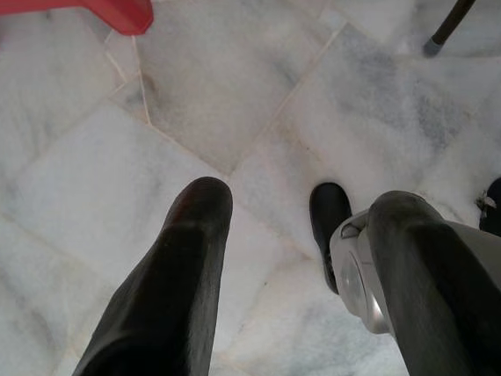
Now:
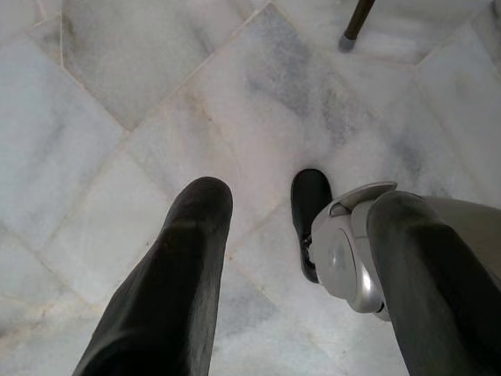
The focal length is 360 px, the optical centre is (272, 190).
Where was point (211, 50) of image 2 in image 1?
[296, 80]
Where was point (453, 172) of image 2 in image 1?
out of view
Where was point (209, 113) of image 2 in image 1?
[305, 143]
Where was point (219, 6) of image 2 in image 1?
[296, 35]
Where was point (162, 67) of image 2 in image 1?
[249, 106]
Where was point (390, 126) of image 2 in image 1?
[489, 121]
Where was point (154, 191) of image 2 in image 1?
[263, 231]
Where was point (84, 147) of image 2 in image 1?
hidden
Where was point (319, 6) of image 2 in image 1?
[396, 16]
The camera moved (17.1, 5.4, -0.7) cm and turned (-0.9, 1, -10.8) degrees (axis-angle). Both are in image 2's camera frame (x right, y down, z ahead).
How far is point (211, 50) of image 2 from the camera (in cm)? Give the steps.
Match in image 1: (296, 80)
Lens distortion: small
With the camera's turn undone = (296, 80) rotated by (0.9, -1, 10.8) degrees = (311, 80)
Parallax in x = 311 − 211 = 100 px
Pixels from centre = 311 − 272 = 39 px
Depth = (focal length × move right − pixels from centre × move ahead) / parallax = (360 × 17.1 − 39 × (-0.7)) / 100 = (6156 − (-27.3)) / 100 = 6183.3 / 100 = 61.8 cm
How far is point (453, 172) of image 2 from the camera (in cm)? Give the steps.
Match in image 1: out of view, so can't triangulate
Estimated depth ≈ 62.0 cm
